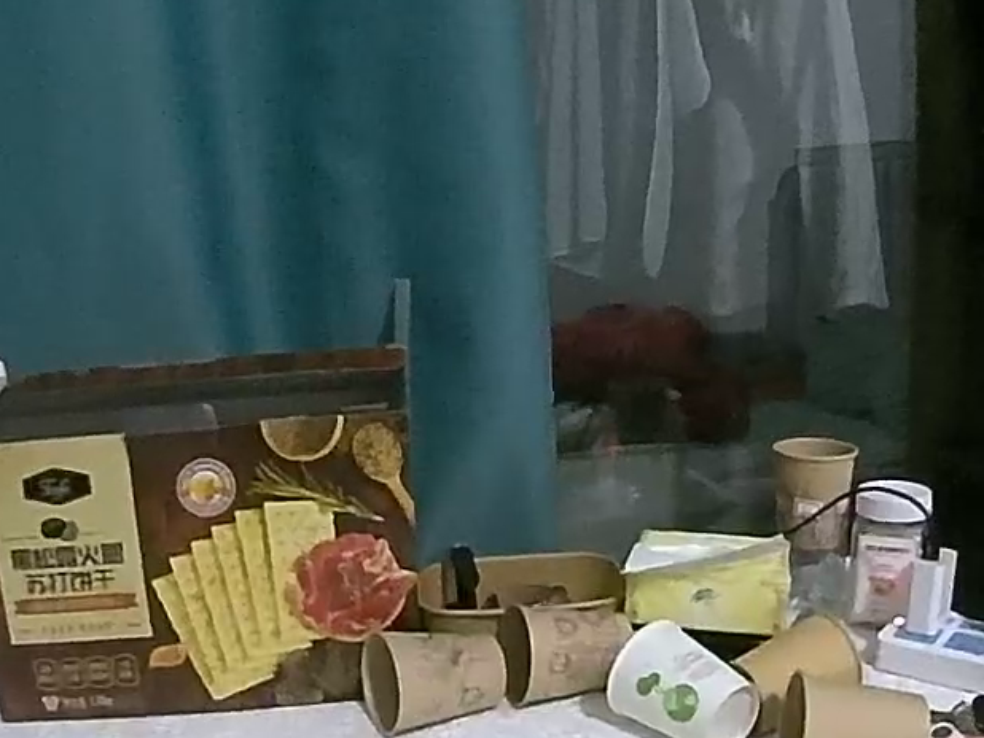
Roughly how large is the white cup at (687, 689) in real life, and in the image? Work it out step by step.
Physical size: about 10.0 cm
Edges: (619, 655), (754, 723)
Size in pixels = sqrt((754 - 619)^2 + (723 - 655)^2) = 151 px
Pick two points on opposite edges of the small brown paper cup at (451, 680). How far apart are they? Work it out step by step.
Physical size: about 10.1 cm
Edges: (361, 684), (503, 679)
Size in pixels = sqrt((503 - 361)^2 + (684 - 679)^2) = 142 px
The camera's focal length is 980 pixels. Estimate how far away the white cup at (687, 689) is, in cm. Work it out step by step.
Depth = focal length * physical size / size in pixels = 980 * 10.0 / 151 = 64.9 cm
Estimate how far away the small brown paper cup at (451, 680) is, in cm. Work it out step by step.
Depth = focal length * physical size / size in pixels = 980 * 10.1 / 142 = 69.7 cm
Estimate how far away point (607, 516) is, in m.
1.11
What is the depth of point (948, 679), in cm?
64.0
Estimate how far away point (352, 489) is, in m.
0.68
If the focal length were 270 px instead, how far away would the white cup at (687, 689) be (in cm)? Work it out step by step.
Depth = focal length * physical size / size in pixels = 270 * 10.0 / 151 = 17.9 cm
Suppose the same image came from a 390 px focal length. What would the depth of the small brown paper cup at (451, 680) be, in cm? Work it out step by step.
Depth = focal length * physical size / size in pixels = 390 * 10.1 / 142 = 27.7 cm
